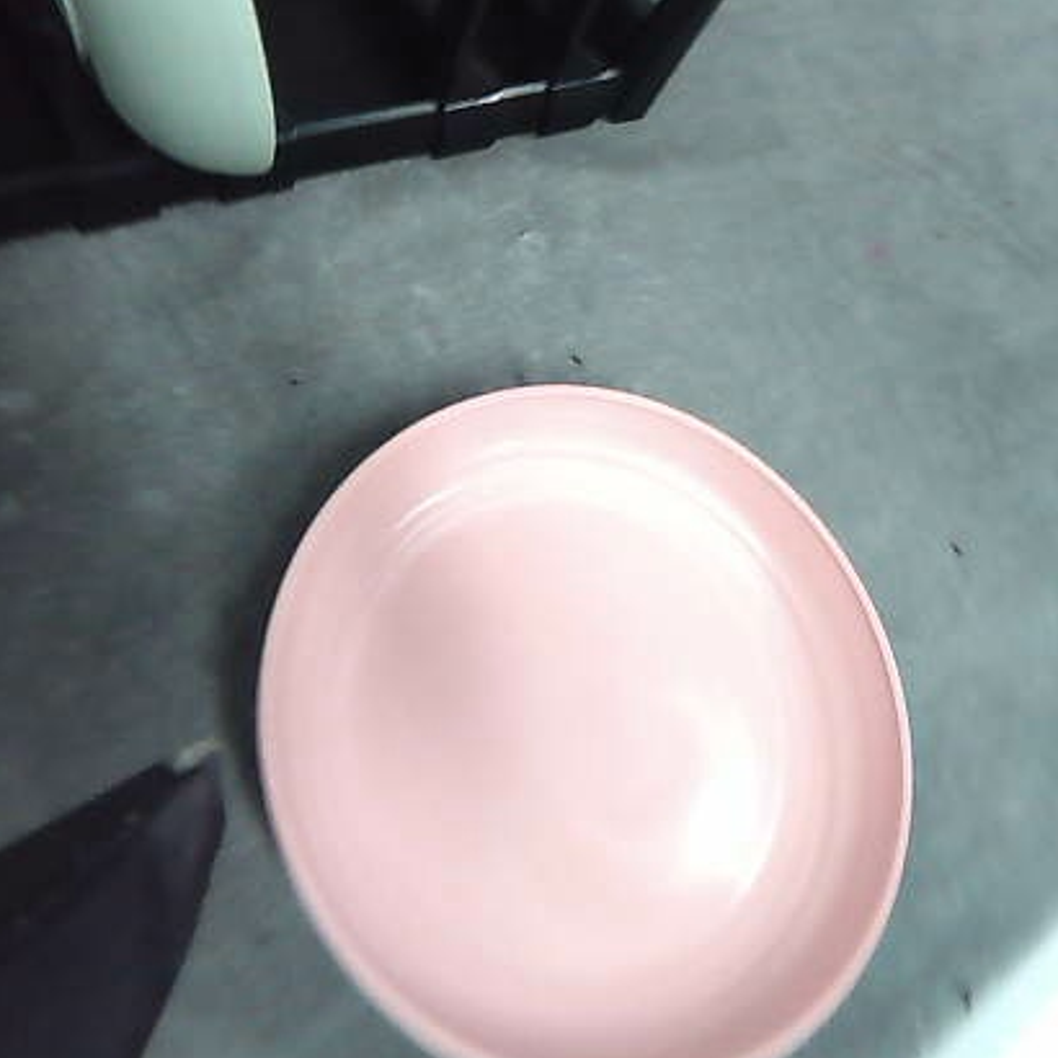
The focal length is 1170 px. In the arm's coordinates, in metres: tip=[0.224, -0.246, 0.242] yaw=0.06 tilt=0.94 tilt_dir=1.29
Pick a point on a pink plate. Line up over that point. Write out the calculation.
Pink plate: at (587, 747)
Going straight down, the gripper lands at: (307, 997)
Error right in the image ≈ 0.069 m
Error up in the image ≈ 0.070 m
Image right, in the arm's axes = (cos(yaw), sin(yaw)) = (cos(0.06), sin(0.06)) = (0.998, 0.060)
Image up, in the arm's axes = (-sin(yaw), cos(yaw)) = (-0.060, 0.998)
Move = error right × image right + error up × image up = 0.069 × (0.998, 0.060) + 0.070 × (-0.060, 0.998) = (0.065, 0.074) m
Target = tip + move = (0.224, -0.246) + (0.065, 0.074) = (0.289, -0.172) m
Distance to move = √(0.065² + 0.074²) = 0.098 m
Lined up before the move (within 0.02 m)? 0.098 ≥ 0.02, so no
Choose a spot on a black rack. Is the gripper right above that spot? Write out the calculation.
Black rack: at (445, 11)
Going straight down, the gripper lands at: (307, 997)
Error right in the image ≈ -0.009 m, after correcting for the viewing angle (in raw pixels, the point is right of the landing spot)
Error up in the image ≈ 0.283 m
Image right, in the arm's axes = (cos(yaw), sin(yaw)) = (cos(0.06), sin(0.06)) = (0.998, 0.060)
Image up, in the arm's axes = (-sin(yaw), cos(yaw)) = (-0.060, 0.998)
Move = error right × image right + error up × image up = -0.009 × (0.998, 0.060) + 0.283 × (-0.060, 0.998) = (-0.026, 0.282) m
Target = tip + move = (0.224, -0.246) + (-0.026, 0.282) = (0.198, 0.036) m
Distance to move = √((-0.026)² + 0.282²) = 0.283 m
Lined up (within 0.02 m)? 0.283 ≥ 0.02, so no
